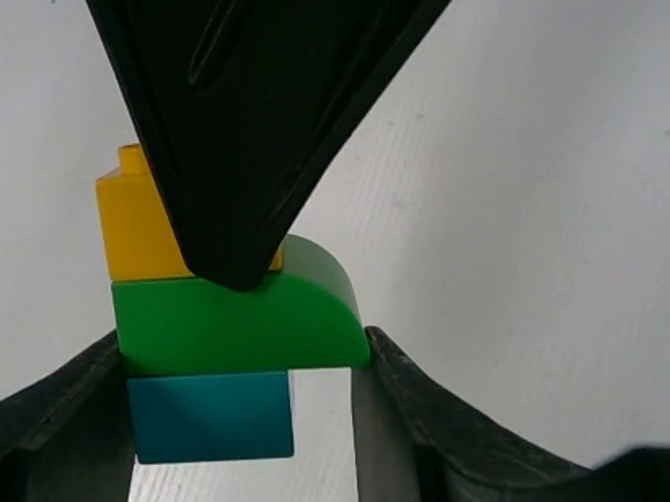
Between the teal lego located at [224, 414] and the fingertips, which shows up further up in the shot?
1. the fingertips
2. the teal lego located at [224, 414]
1
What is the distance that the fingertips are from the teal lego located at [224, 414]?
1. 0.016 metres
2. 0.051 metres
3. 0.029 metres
3
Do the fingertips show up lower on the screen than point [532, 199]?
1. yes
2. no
1
